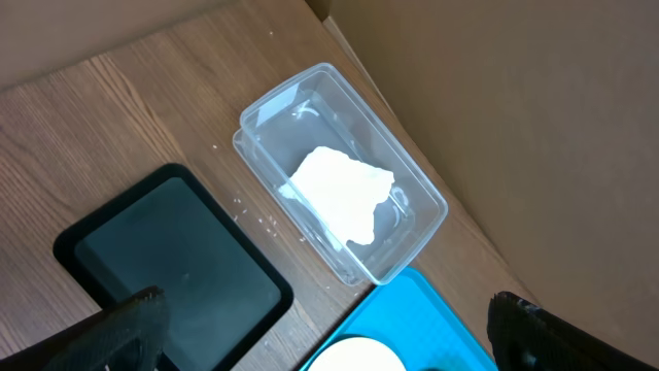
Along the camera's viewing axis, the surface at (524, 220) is 59.7 cm out.
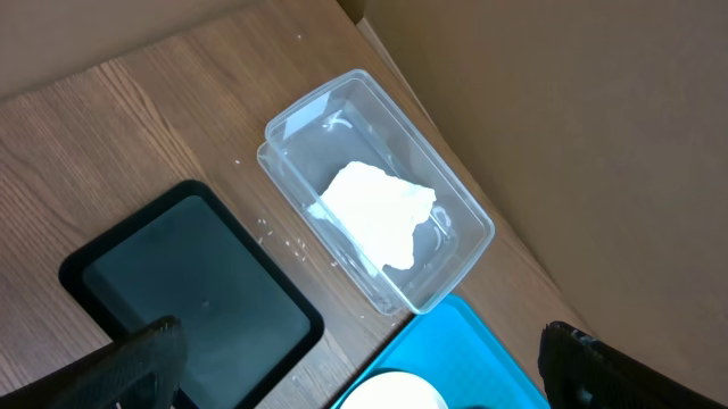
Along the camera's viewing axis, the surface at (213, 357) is 45.6 cm out.
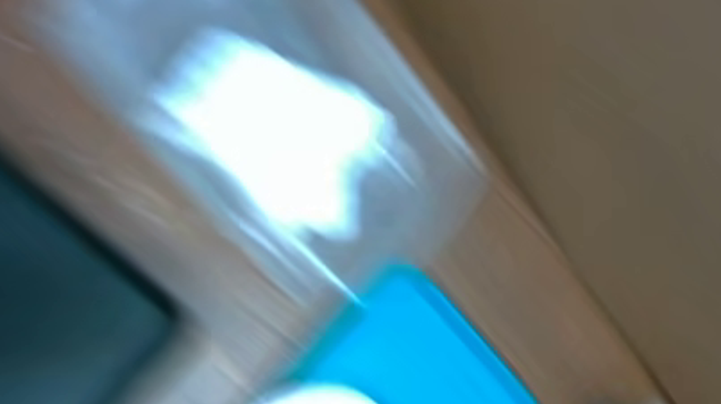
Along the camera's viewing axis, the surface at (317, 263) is 56.0 cm out.
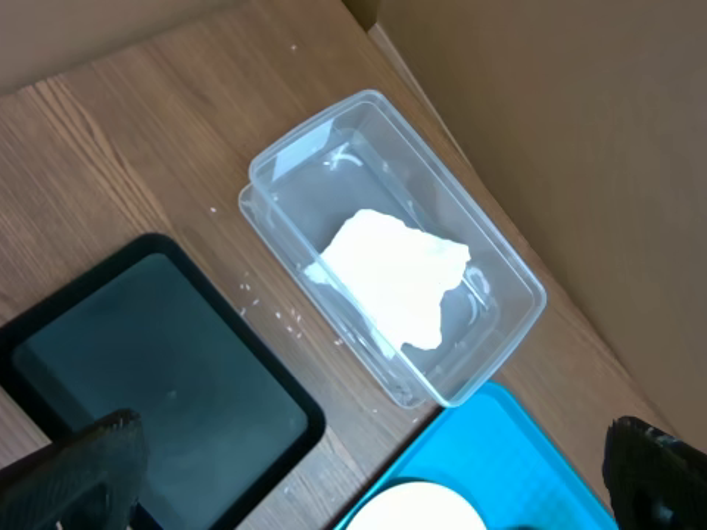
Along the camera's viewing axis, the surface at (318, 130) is 51.9 cm out.
